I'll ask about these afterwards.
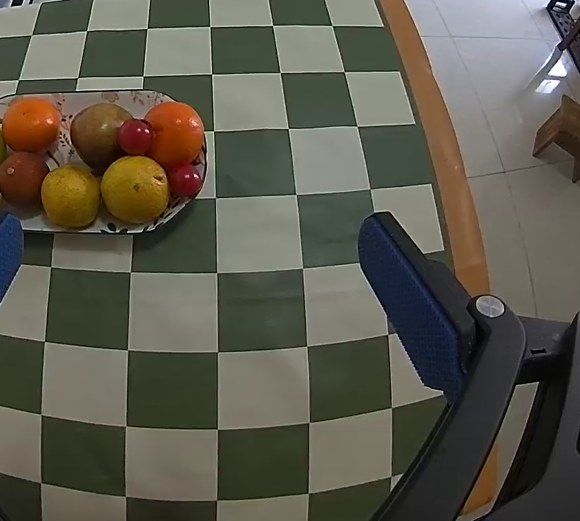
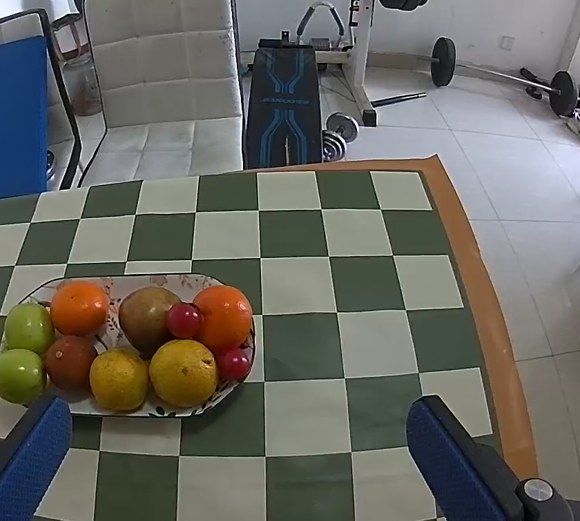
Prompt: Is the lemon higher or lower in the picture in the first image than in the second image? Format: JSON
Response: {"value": "higher"}

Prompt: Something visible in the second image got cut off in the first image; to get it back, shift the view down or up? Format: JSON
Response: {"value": "up"}

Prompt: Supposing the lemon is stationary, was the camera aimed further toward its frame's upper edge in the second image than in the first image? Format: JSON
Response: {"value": "yes"}

